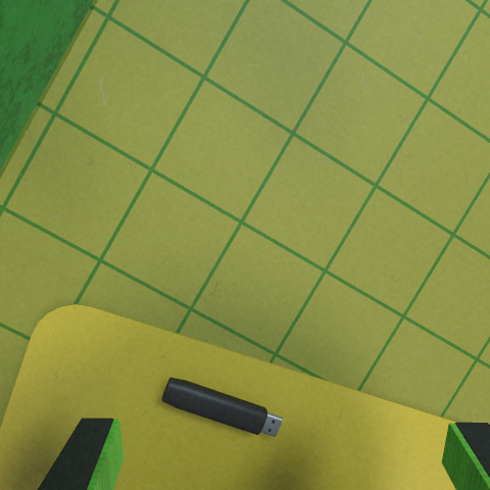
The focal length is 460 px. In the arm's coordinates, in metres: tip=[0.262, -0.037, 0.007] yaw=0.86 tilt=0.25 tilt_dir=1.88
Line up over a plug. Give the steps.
Plug: at (221, 407)
Spot straight below the gripper: (244, 348)
Gap right in the image ≈ -0.010 m
Gap up in the image ≈ -0.019 m
Image right, in the arm's axes = (cos(yaw), sin(yaw)) = (cos(0.86), sin(0.86)) = (0.652, 0.758)
Image up, in the arm's axes = (-sin(yaw), cos(yaw)) = (-0.758, 0.652)
Move = gap right · image right + gap up · image up = -0.010 · (0.652, 0.758) + (-0.019) · (-0.758, 0.652) = (0.008, -0.020) m
New position = tip + move = (0.262, -0.037) + (0.008, -0.020) = (0.270, -0.057) m
Distance to move = √(0.008² + (-0.020)²) = 0.022 m
Lined up before the move (within 0.02 m)? 0.022 ≥ 0.02, so no
